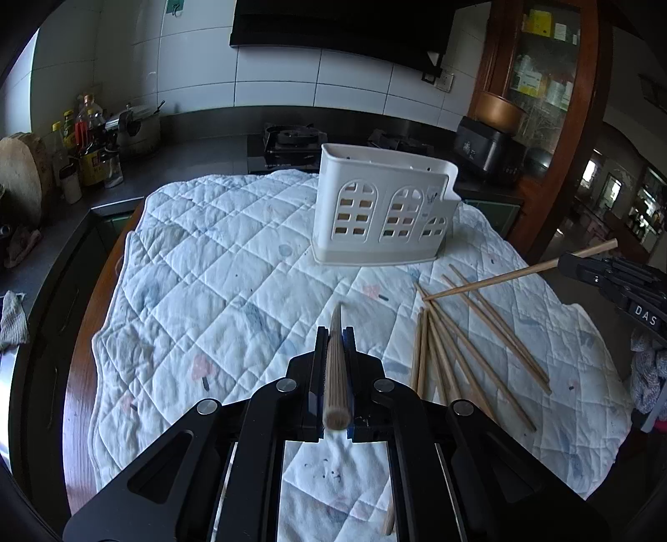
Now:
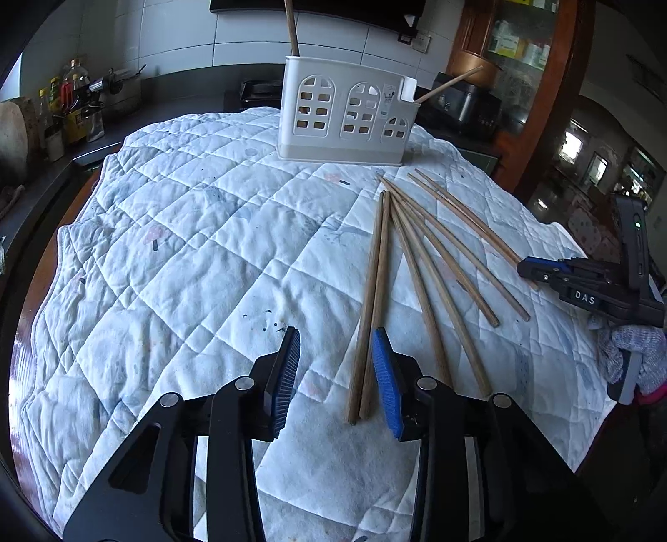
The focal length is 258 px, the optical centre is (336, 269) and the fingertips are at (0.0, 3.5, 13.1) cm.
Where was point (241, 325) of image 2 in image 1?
[304, 473]
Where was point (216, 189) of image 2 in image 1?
[256, 310]
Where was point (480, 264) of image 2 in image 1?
[500, 383]
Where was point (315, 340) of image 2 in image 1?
[363, 481]
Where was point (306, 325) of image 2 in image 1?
[356, 471]
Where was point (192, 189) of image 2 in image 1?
[230, 304]
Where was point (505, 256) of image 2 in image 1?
[526, 365]
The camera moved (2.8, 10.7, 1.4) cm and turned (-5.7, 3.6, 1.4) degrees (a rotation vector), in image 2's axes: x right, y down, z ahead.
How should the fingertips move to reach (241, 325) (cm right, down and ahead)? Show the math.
In image 1: (304, 473)
Lens distortion: too large to triangulate
Estimated depth ≈ 15.3 cm
Right of the camera ≈ -6.0 cm
Down from the camera ≈ 3.5 cm
Offset = (right, down, depth) - fingertips = (-6.0, 3.5, 15.3) - (0.0, 3.5, 13.1) = (-6.0, 0.0, 2.2) cm
Between the fingers? no
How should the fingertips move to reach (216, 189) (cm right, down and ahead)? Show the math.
In image 1: (256, 310)
Lens distortion: too large to triangulate
Estimated depth ≈ 25.0 cm
Right of the camera ≈ -13.1 cm
Down from the camera ≈ -8.8 cm
Offset = (right, down, depth) - fingertips = (-13.1, -8.8, 25.0) - (0.0, 3.5, 13.1) = (-13.1, -12.3, 11.9) cm
Between the fingers? no
